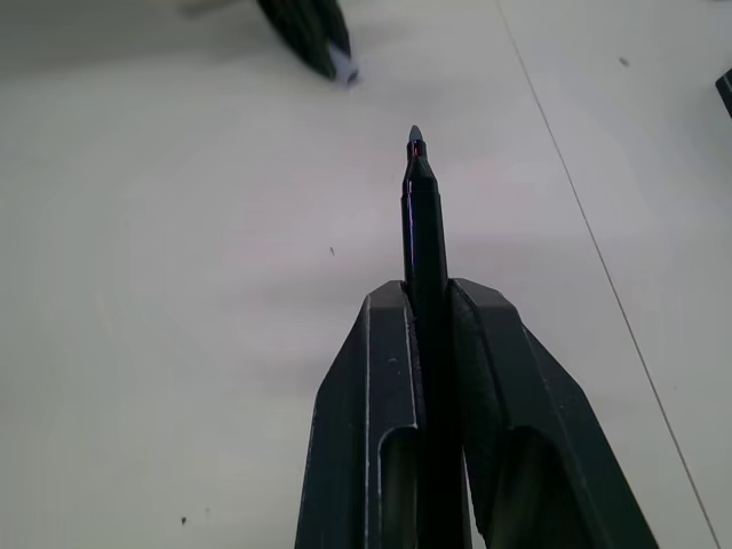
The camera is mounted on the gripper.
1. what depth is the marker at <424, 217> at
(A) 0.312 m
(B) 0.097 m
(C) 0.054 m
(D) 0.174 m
(B) 0.097 m
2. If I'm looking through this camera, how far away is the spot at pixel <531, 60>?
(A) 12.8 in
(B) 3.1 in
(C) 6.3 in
(A) 12.8 in
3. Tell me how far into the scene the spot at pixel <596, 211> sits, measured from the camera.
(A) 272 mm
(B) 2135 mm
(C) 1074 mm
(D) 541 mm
(A) 272 mm
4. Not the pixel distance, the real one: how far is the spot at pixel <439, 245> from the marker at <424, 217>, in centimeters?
0.7 cm.
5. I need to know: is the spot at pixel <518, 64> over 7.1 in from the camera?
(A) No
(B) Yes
(B) Yes
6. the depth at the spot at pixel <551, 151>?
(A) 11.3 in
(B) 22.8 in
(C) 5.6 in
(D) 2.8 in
(A) 11.3 in
